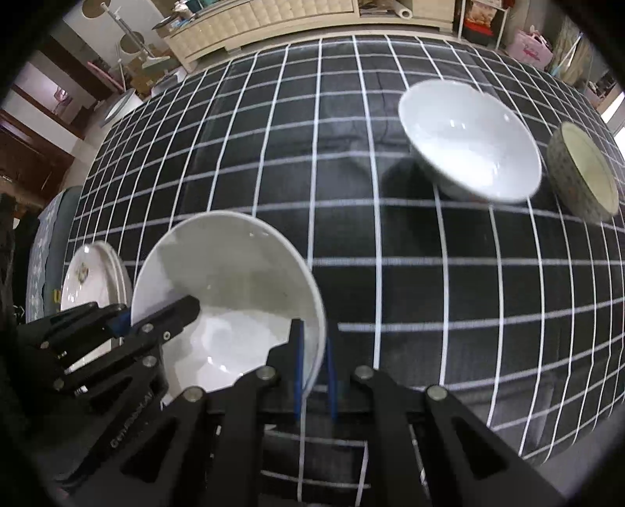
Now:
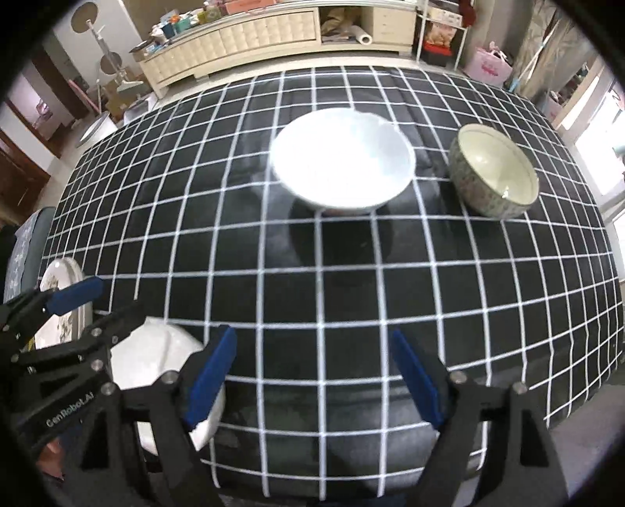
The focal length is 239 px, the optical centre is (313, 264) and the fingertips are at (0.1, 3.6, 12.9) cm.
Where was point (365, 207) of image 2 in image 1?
[504, 198]
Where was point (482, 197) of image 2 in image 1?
[582, 200]
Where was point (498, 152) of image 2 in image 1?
[586, 156]
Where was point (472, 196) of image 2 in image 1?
[574, 198]
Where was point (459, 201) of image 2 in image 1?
[554, 198]
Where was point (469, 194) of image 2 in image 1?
[572, 195]
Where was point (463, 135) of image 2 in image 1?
[564, 134]
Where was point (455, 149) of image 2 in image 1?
[561, 148]
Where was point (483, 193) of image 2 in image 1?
[584, 197]
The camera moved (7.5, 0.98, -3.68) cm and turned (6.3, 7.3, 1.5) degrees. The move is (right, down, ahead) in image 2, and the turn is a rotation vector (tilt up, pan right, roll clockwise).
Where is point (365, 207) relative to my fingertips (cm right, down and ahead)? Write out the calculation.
Same point in image 1: (504, 198)
Lens distortion: too large to triangulate
Depth by eye ≈ 17.1 cm
Right of the camera ≈ 3.9 cm
Down from the camera ≈ -4.3 cm
Offset = (right, down, depth) − fingertips = (3.9, -4.3, 17.1) − (0.1, 3.6, 12.9) = (3.8, -7.9, 4.2) cm
Between the fingers? no
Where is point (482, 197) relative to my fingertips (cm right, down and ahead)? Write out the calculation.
Same point in image 1: (582, 200)
Lens distortion: too large to triangulate
Depth by eye ≈ 18.5 cm
Right of the camera ≈ 16.6 cm
Down from the camera ≈ -6.6 cm
Offset = (right, down, depth) − fingertips = (16.6, -6.6, 18.5) − (0.1, 3.6, 12.9) = (16.5, -10.2, 5.6) cm
Between the fingers? no
